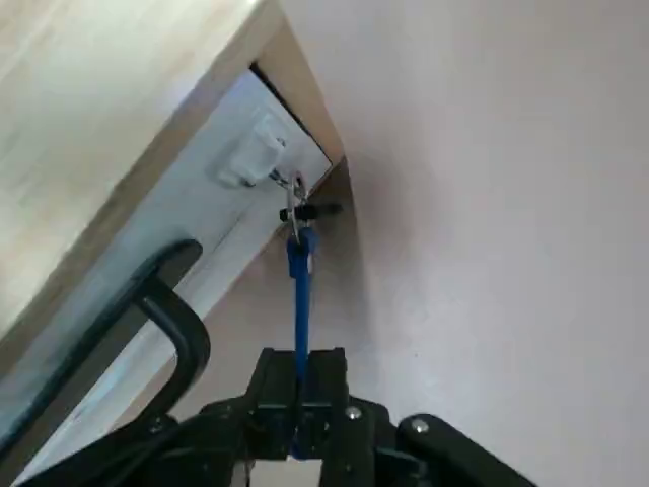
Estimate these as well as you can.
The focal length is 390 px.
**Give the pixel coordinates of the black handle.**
[181, 327]

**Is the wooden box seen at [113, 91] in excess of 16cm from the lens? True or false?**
false

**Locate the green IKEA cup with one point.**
not visible

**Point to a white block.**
[259, 151]

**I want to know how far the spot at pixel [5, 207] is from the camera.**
8.7cm

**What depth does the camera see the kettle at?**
no kettle in this image

